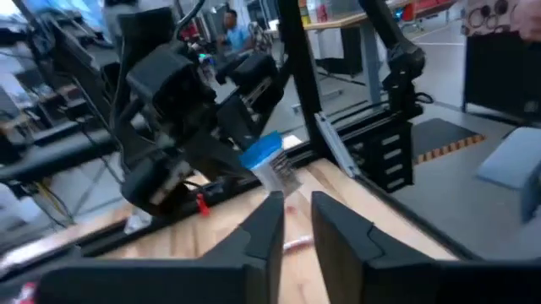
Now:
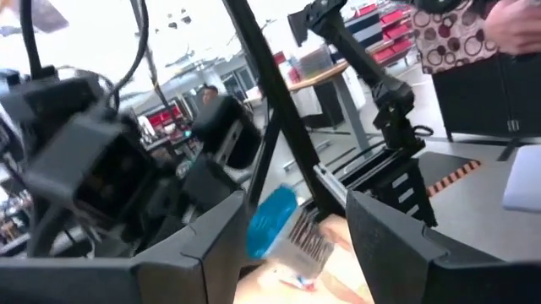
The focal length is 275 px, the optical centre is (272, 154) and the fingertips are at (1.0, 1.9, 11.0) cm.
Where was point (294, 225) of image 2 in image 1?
[275, 157]
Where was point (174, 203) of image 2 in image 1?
[208, 122]
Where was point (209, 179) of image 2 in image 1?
[235, 114]
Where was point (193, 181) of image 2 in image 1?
[224, 112]
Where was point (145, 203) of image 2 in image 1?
[189, 114]
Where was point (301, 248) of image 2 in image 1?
[275, 173]
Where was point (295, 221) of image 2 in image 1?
[276, 155]
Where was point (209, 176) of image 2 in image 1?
[236, 112]
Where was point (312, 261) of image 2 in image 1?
[280, 184]
